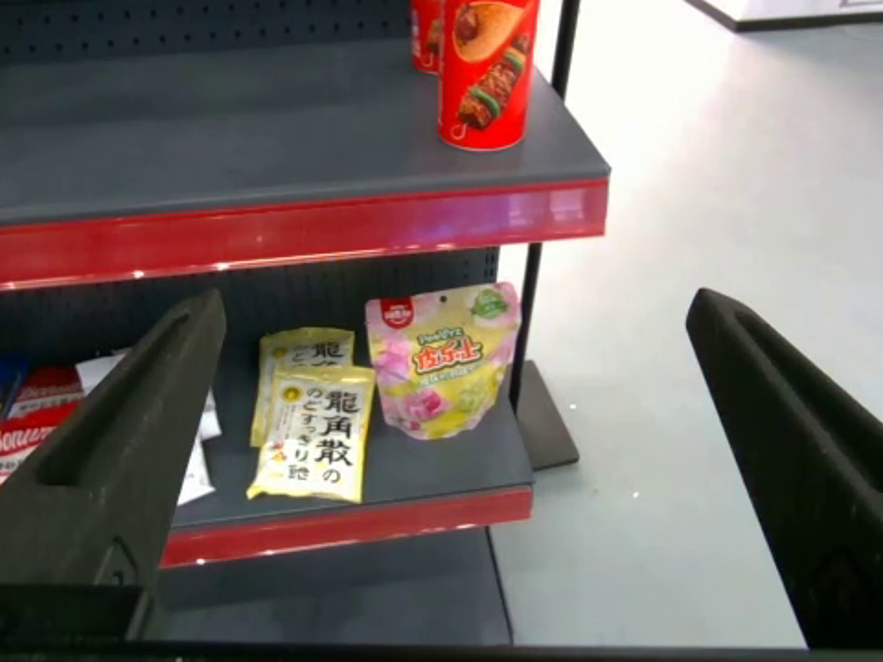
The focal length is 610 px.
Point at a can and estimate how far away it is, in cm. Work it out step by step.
Pixel: (488, 43)
Opposite edges: (442, 72), (530, 76)
Span in the image = sqrt((530 - 442)**2 + (76 - 72)**2) = 88 px
Physical span ~ 6.1 cm
Distance from the camera = focal length * physical span / span in the image = 610 * 6.1 / 88 = 42.3 cm
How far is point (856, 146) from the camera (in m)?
2.34
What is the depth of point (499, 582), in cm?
109.5
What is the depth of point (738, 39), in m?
2.98
